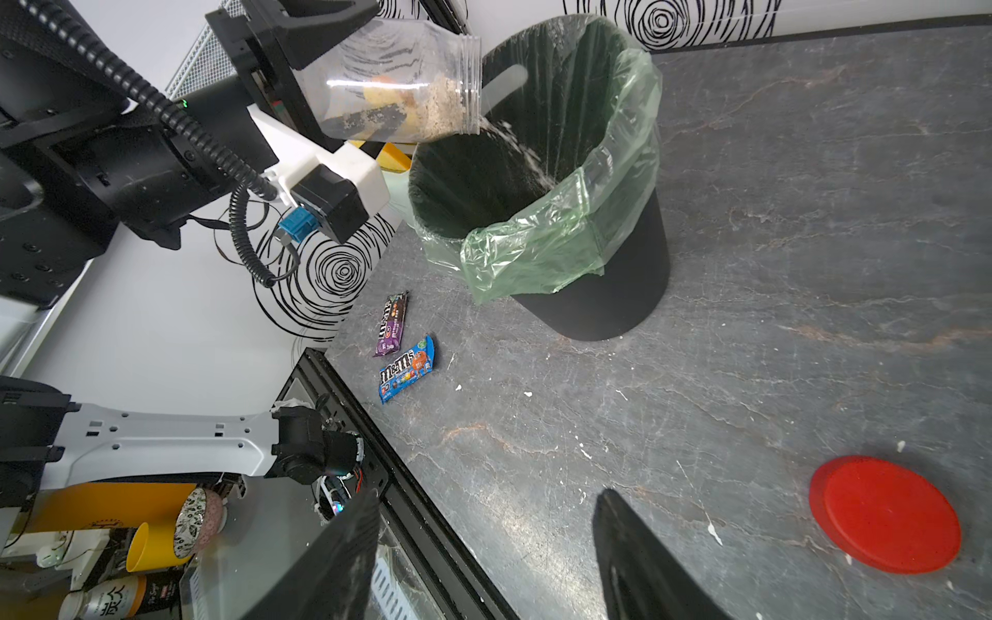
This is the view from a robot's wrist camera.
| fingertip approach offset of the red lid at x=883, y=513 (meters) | 0.10 |
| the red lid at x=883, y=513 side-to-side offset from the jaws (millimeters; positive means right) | 274 |
